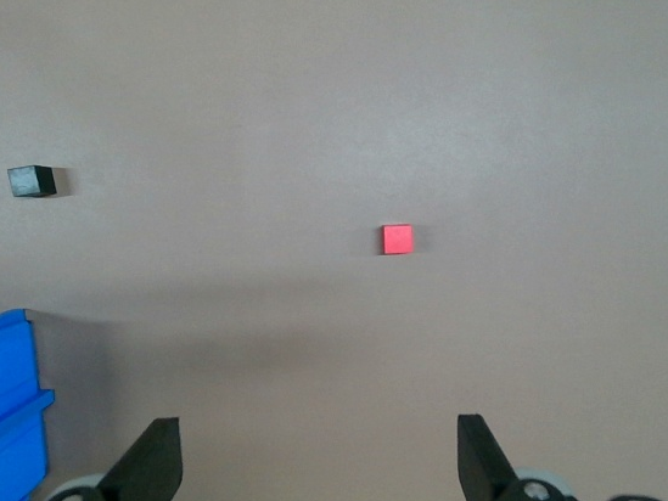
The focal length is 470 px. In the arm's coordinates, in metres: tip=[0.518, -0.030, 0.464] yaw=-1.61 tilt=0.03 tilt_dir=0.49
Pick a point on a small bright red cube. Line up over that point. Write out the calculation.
Small bright red cube: at (398, 236)
Spot straight below the gripper: (344, 266)
Gap right in the image ≈ 0.069 m
Gap up in the image ≈ 0.041 m
Image right, in the arm's axes = (cos(yaw), sin(yaw)) = (cos(-1.61), sin(-1.61)) = (-0.039, -0.999)
Image up, in the arm's axes = (-sin(yaw), cos(yaw)) = (0.999, -0.039)
Move = gap right × image right + gap up × image up = 0.069 × (-0.039, -0.999) + 0.041 × (0.999, -0.039) = (0.038, -0.071) m
New position = tip + move = (0.518, -0.030) + (0.038, -0.071) = (0.556, -0.101) m
Distance to move = √(0.038² + (-0.071)²) = 0.081 m
Lined up before the move (within 0.02 m)? 0.081 ≥ 0.02, so no
